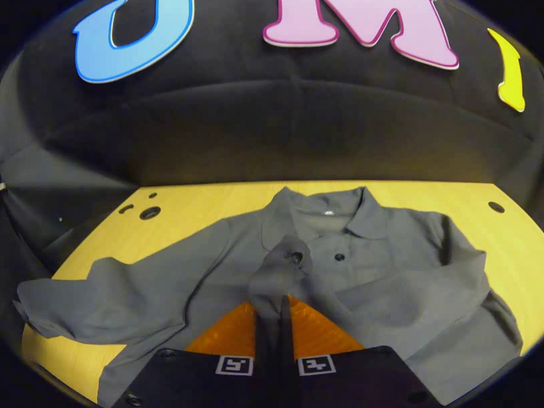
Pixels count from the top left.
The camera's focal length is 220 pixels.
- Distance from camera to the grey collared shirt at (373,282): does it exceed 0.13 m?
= Yes.
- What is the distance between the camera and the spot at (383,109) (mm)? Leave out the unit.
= 319
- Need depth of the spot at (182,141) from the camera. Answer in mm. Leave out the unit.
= 402
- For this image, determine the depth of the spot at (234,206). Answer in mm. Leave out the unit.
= 430
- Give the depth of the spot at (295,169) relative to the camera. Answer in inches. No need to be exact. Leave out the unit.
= 18
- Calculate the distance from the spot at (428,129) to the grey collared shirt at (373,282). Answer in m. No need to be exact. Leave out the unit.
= 0.36
